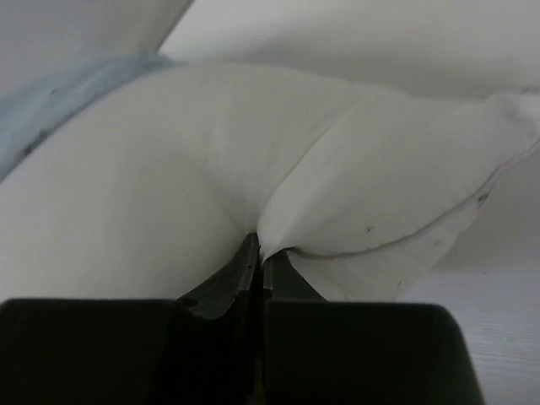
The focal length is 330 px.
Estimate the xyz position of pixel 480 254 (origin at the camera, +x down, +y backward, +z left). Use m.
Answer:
(0.037, -0.226, -0.140)

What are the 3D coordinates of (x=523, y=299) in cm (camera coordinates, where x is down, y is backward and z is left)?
(6.5, -21.2, -15.9)

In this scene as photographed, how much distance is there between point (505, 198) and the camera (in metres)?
0.210

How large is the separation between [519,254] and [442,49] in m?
0.145

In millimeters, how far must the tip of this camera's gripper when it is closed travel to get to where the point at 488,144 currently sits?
154

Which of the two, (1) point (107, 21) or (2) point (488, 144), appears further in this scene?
(1) point (107, 21)

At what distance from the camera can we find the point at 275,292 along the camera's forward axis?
82 mm

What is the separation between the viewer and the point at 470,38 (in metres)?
0.212

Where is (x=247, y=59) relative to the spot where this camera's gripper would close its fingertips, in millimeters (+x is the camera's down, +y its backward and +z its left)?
(-176, -219, 28)

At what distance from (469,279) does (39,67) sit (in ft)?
1.890

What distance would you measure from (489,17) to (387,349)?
24.7 centimetres

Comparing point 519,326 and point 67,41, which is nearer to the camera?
point 519,326

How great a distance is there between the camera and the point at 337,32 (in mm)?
282

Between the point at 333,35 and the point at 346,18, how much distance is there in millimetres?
16

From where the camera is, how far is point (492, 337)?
0.749ft

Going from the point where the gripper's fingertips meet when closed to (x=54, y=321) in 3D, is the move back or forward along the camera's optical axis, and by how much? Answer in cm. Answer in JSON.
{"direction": "back", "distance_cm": 11.7}

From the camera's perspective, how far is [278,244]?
131mm

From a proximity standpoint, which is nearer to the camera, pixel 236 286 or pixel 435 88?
pixel 236 286

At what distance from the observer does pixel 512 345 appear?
220 millimetres

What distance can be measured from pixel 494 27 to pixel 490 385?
241 millimetres

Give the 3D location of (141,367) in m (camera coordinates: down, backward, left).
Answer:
(0.015, -0.030, 0.012)

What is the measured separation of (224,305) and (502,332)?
233mm

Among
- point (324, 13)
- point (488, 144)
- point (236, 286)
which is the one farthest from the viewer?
point (324, 13)

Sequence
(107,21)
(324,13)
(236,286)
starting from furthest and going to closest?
(107,21)
(324,13)
(236,286)

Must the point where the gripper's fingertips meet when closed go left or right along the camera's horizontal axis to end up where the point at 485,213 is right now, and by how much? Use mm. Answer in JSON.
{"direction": "right", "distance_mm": 145}

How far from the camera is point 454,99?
22.2cm

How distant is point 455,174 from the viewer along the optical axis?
208 mm
